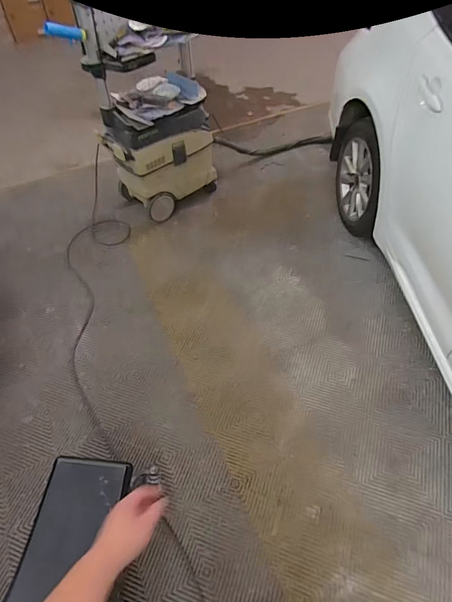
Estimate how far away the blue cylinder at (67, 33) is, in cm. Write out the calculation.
Edge pixels: (42, 27), (86, 36)
Actual span: about 16.7 cm
Apparent span = sqrt((86 - 42)^2 + (36 - 27)^2) = 45 px
Focal length: about 380 px
Distance = focal length * actual span / apparent span = 380 * 16.7 / 45 = 141.0 cm
